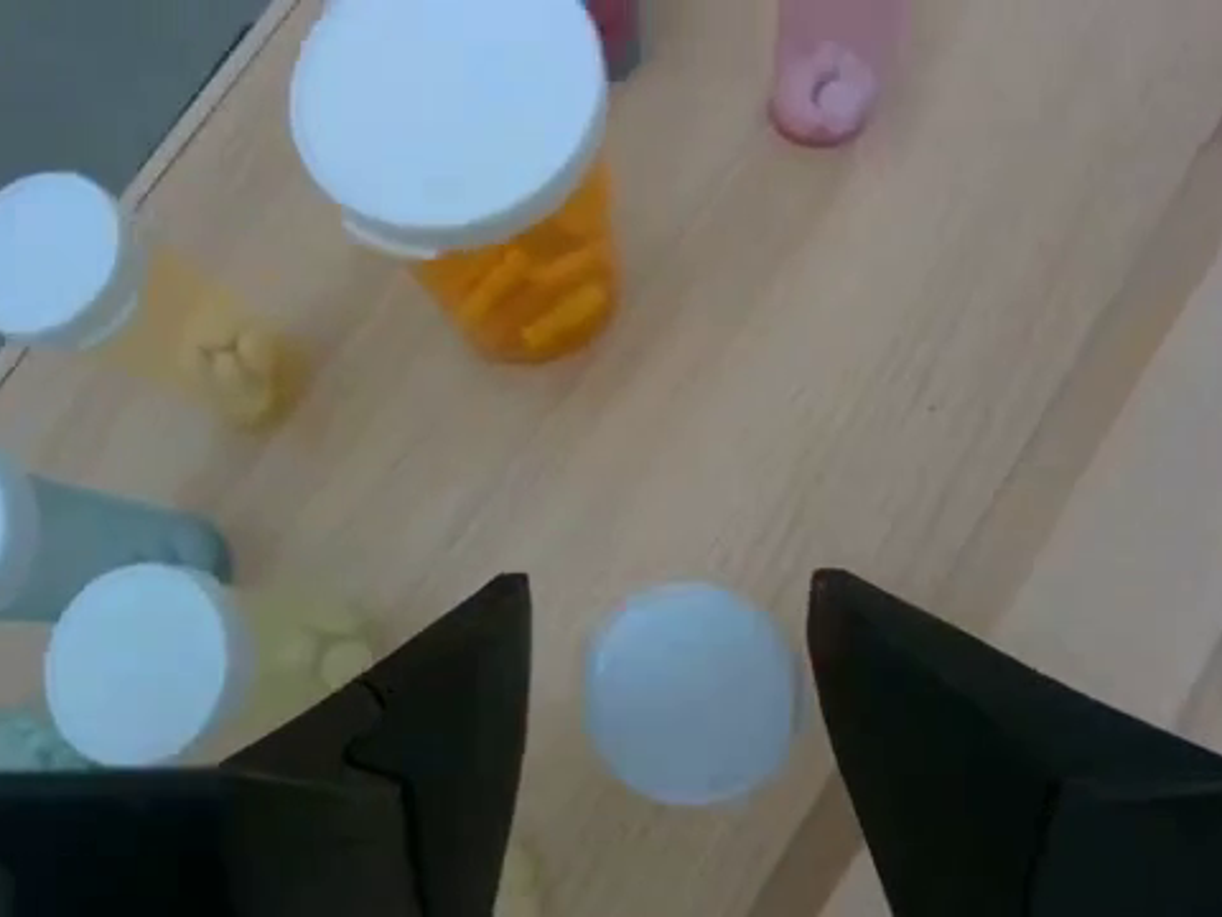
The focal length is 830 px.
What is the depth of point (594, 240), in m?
0.149
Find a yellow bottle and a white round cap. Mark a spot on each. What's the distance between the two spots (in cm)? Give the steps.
Yellow bottle: pixel (67, 281), depth ≈ 12.0 cm
White round cap: pixel (146, 663), depth ≈ 10.7 cm
Difference across the image ≈ 5.6 cm
Depth difference = 12.0 - 10.7 = 1.3 cm
Straight-line distance = √(difference across the image² + depth difference²) = √(5.6² + 1.3²) = 5.7 cm
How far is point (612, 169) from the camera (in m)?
0.182
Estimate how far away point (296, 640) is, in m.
0.161
